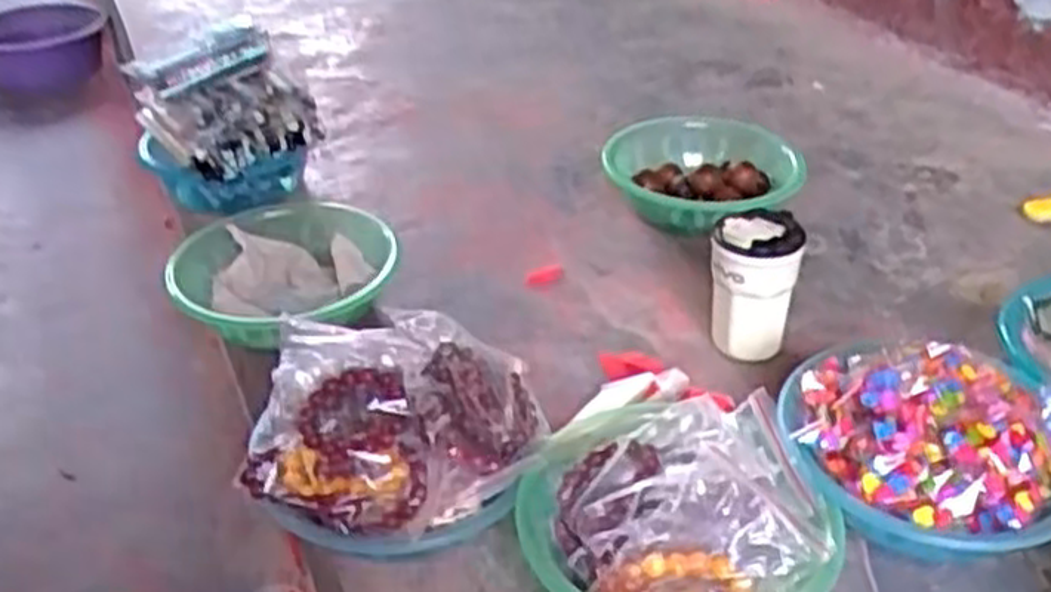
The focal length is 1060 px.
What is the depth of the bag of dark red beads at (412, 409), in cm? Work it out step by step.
Edges: (252, 431), (548, 429)
Real span ≈ 23.8 cm
Span in pixels = √((548 - 252)² + (431 - 429)²) = 296 px
Distance from the camera = focal length · real span / span in pixels = 1060 · 23.8 / 296 = 85.2 cm
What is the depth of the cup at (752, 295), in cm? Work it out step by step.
Edges: (757, 209), (757, 362)
Real span ≈ 15.0 cm
Span in pixels = 362 - 209 = 153 px
Distance from the camera = focal length · real span / span in pixels = 1060 · 15.0 / 153 = 103.9 cm
